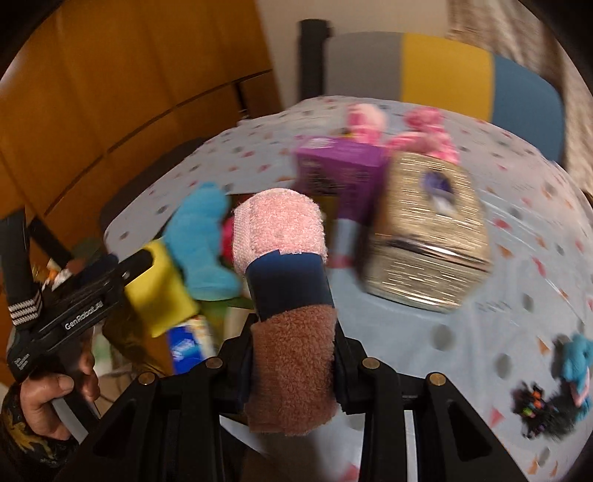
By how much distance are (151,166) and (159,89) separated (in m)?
0.382

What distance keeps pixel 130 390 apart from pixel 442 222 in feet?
0.760

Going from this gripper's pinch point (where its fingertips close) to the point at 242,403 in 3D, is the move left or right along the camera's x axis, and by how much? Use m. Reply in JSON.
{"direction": "left", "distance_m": 0.019}

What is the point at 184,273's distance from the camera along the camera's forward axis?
0.258m

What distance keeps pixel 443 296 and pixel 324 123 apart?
567 mm

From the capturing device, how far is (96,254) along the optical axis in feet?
1.468

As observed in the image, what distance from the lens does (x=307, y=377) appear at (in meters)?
0.080

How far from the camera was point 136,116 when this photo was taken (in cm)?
65.5

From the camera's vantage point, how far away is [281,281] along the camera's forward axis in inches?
3.78

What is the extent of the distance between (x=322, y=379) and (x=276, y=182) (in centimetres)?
39.6

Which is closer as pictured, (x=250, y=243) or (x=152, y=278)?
(x=250, y=243)

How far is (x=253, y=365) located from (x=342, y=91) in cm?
111.1

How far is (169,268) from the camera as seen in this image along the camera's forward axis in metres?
0.243

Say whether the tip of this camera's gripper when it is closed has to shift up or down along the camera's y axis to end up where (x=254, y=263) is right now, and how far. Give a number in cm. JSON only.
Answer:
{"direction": "up", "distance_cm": 3.4}

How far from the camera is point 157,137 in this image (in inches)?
30.98

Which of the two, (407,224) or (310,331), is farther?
(407,224)

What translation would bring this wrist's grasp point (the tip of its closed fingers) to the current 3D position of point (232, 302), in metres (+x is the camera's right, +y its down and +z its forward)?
(-0.073, 0.017, 0.141)

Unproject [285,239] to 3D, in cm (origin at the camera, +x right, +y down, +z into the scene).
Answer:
(-0.3, -0.9, 10.3)

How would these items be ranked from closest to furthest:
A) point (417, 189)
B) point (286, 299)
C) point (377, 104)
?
point (286, 299) → point (417, 189) → point (377, 104)

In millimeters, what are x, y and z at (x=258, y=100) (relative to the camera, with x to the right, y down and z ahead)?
(-201, -967, 1134)

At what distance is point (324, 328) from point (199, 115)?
1.206m

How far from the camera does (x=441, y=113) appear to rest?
51.6 centimetres

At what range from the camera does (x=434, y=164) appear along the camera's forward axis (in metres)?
0.216

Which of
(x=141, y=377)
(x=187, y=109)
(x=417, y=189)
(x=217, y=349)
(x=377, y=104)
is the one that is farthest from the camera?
(x=187, y=109)

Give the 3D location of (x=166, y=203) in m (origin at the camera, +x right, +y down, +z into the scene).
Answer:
(-0.307, -0.136, 0.489)

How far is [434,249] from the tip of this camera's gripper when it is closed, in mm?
128

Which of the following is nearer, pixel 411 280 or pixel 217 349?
pixel 411 280
